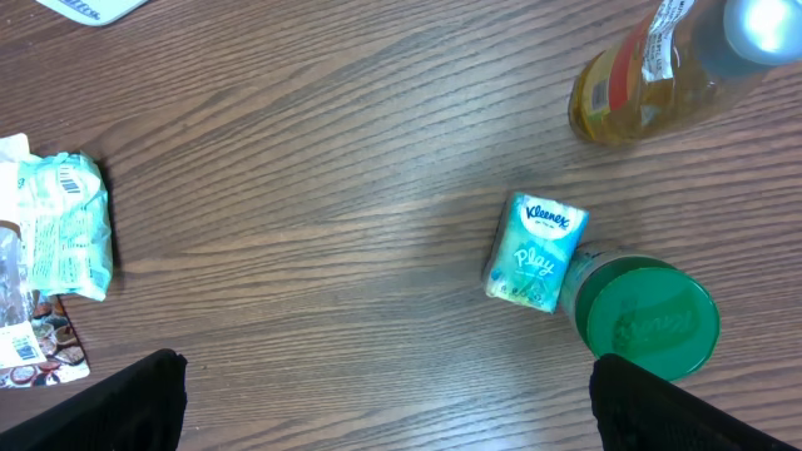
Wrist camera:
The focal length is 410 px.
State the distance between the gripper fingertips and the tissue pack seen at column 541, row 226. Report lengths in inches.
approx. 7.8 inches

move needed by the fingertips to reach the barcode seen at column 599, row 89, gripper frame
Report lengths in inches.
4.4 inches right, 1.8 inches up and 6.5 inches forward

What advance is still needed to bring the fingertips level with the green-lidded jar? Report lengths in inches.
approx. 4.1 inches

Before grasping the green-lidded jar, does the gripper need to go left?
no

